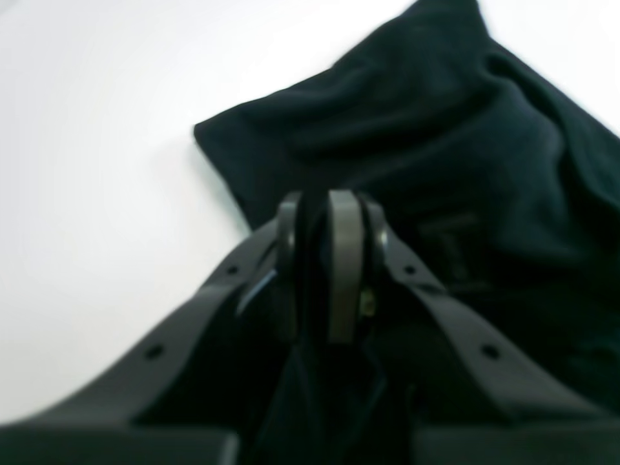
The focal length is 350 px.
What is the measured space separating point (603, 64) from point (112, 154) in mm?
337

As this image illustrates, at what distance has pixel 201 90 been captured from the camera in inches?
10.85

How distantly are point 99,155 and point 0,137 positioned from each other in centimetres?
12.5

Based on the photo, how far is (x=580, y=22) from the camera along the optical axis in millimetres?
204

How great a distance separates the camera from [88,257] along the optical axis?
0.842 ft

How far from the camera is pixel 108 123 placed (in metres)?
0.294

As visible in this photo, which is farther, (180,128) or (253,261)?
(180,128)

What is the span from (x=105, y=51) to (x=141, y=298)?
0.779 feet

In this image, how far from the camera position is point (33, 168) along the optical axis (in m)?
0.303

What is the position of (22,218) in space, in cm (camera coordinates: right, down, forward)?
(-22.8, -1.1, 28.8)

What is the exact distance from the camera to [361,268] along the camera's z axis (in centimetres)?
9.0

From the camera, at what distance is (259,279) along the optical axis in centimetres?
8.3

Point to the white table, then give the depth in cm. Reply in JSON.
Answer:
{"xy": [48, 193], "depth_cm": 28.9}

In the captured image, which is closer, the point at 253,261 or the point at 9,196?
the point at 253,261

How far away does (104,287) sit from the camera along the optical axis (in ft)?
0.803

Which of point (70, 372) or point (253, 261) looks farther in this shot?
point (70, 372)

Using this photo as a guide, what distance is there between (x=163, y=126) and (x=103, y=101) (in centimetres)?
7.4

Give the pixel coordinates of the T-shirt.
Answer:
(455, 181)

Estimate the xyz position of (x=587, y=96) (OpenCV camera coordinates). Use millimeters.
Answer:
(157, -77, 190)
